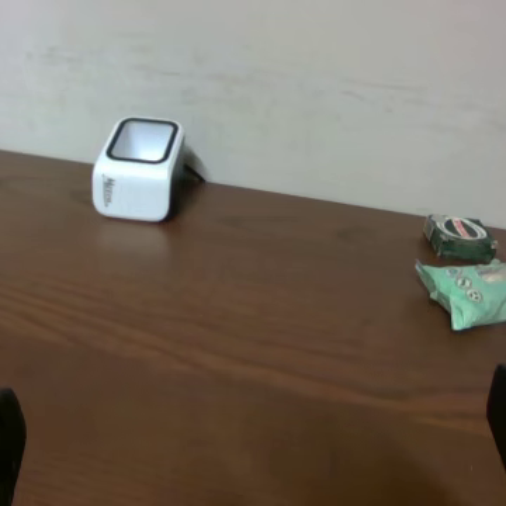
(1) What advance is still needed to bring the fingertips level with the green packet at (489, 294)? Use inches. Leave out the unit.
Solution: 10.7
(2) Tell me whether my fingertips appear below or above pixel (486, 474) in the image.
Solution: Above.
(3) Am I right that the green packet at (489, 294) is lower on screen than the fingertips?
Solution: No.
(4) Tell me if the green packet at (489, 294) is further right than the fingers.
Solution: Yes.
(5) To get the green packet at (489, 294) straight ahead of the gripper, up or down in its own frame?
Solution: down
